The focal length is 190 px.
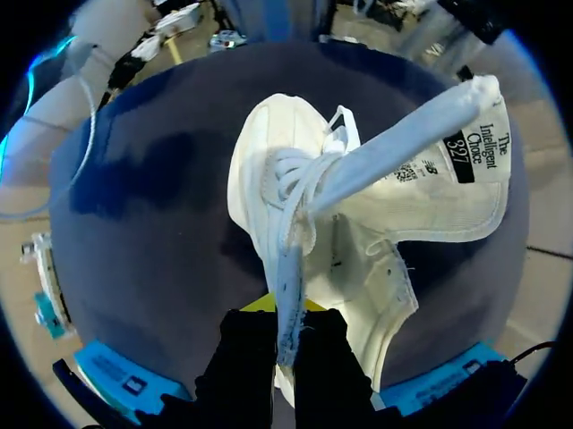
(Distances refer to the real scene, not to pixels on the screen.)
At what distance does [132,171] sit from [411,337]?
1.767 feet

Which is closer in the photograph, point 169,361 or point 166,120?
point 166,120

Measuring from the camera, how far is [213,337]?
0.766ft

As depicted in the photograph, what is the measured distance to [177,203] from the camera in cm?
22.6

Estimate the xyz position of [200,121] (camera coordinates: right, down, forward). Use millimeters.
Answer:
(-117, -137, 220)

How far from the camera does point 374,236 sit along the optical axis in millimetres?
164

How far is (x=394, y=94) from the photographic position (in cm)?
20.2

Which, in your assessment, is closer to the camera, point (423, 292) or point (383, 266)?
point (383, 266)

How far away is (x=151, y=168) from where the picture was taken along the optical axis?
8.93 inches

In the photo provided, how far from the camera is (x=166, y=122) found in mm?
223

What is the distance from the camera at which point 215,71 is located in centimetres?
21.5

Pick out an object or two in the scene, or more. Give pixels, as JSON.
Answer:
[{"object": "open shoe", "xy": [277, 179]}, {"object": "tongue", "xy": [421, 133]}]

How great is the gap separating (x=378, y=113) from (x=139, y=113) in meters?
0.394

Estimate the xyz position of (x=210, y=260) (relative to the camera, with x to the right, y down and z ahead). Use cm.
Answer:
(-9.5, 5.4, 22.7)

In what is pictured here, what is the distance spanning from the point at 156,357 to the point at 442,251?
0.565 meters

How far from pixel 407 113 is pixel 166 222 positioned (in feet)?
1.254

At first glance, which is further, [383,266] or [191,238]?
[191,238]

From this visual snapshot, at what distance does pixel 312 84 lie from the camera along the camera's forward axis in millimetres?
209
